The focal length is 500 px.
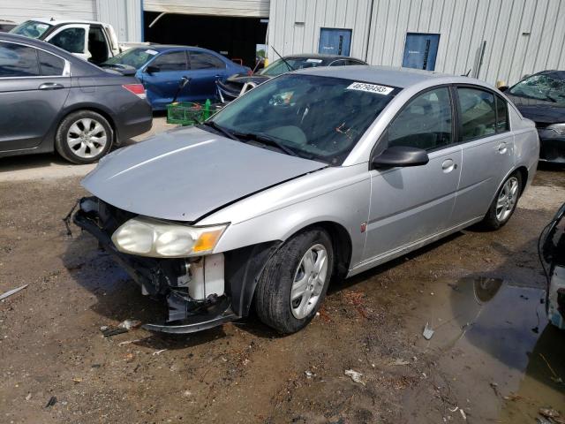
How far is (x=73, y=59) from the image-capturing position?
256 inches

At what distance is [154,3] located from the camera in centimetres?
1644

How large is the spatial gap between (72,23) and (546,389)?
11.1 meters

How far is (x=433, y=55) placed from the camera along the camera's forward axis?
15297 millimetres

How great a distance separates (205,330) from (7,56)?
15.5 feet

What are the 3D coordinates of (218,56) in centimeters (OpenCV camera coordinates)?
(-145, -354, 1135)

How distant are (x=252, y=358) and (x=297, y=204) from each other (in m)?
0.97

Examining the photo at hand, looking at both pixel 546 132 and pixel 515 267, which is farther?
pixel 546 132

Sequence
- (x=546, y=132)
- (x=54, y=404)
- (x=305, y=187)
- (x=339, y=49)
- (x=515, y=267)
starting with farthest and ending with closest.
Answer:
(x=339, y=49)
(x=546, y=132)
(x=515, y=267)
(x=305, y=187)
(x=54, y=404)

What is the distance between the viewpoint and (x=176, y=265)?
276 cm

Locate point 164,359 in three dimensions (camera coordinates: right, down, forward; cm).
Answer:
(-70, 87, 296)

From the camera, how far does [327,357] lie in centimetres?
306

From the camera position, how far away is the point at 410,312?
3.68 metres

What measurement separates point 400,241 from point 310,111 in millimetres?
1203

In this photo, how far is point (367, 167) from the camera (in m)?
3.36

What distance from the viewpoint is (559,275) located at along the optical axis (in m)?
2.98

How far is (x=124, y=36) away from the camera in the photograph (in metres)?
16.2

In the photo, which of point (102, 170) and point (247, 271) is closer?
point (247, 271)

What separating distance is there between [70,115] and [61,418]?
4.83m

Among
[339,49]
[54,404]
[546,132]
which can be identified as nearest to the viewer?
[54,404]

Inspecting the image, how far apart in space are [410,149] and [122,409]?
7.69 feet

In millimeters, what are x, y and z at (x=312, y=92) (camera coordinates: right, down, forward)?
(240, -943, 3938)

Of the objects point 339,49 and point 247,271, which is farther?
point 339,49
